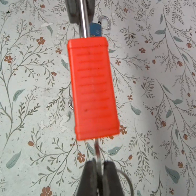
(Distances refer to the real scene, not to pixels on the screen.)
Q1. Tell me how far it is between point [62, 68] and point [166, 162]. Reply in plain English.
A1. The distance is about 0.278 m.

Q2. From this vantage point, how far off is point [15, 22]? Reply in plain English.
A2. The depth is 0.399 m.

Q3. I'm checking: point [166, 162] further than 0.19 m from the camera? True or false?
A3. true

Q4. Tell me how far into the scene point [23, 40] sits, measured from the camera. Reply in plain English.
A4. 0.390 m from the camera.

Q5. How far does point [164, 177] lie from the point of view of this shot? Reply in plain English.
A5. 0.367 m from the camera.

